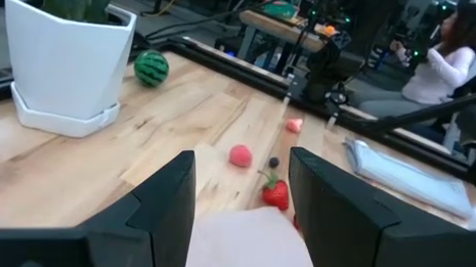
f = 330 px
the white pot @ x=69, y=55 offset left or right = left by 15.8 cm
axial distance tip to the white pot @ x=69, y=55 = 24.3 cm
